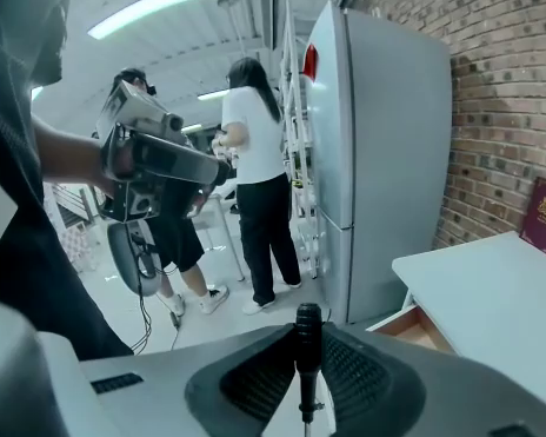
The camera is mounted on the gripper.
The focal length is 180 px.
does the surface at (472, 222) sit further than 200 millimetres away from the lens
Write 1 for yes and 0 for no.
1

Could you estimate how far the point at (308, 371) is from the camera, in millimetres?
Roughly 91 millimetres

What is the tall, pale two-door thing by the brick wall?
It is a refrigerator.

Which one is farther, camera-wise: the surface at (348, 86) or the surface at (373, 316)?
The surface at (373, 316)

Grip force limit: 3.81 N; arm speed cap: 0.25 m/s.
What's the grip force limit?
3.81 N

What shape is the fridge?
A tall rectangular box

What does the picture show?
A wide-angle view past a dark gripper shows people standing in a white room near a tall fridge, a brick wall and a white table.

